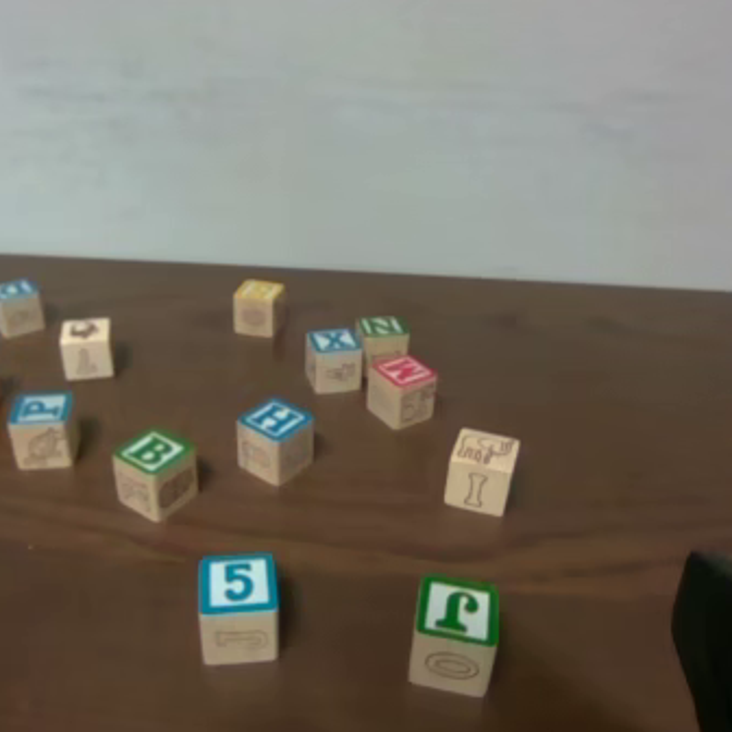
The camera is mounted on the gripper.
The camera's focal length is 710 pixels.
Does the blue-edged cube @ (x=42, y=430) have a width smaller than 1.5 cm? No.
To place the blue-edged cube @ (x=42, y=430) at the small cube @ (x=275, y=423), which direction across the image would it travel, left or right? right
left or right: which way does the blue-edged cube @ (x=42, y=430) go to reach the block @ (x=236, y=576)? right
